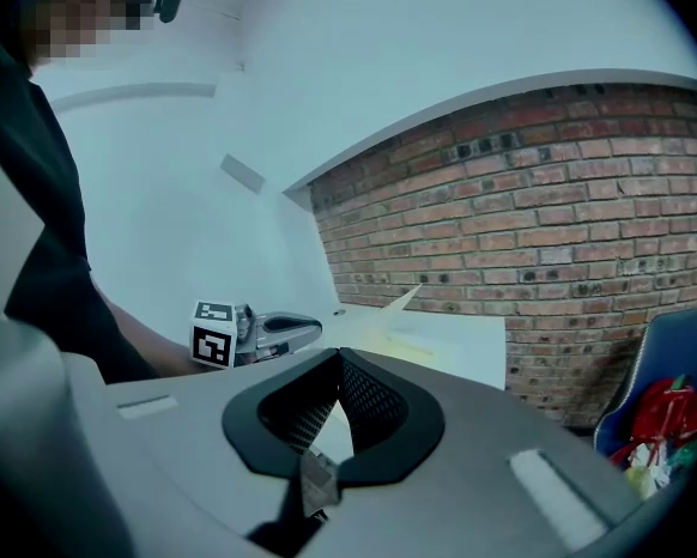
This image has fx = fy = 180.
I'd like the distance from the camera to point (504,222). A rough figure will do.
Around 0.44 meters.
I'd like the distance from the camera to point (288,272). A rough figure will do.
Around 0.85 meters.
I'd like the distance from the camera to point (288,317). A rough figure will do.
Around 0.30 meters.
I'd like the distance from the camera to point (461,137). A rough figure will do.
Around 0.41 meters.
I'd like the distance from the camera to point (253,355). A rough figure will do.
Around 0.23 meters.
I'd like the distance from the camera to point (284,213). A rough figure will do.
Around 0.82 meters.
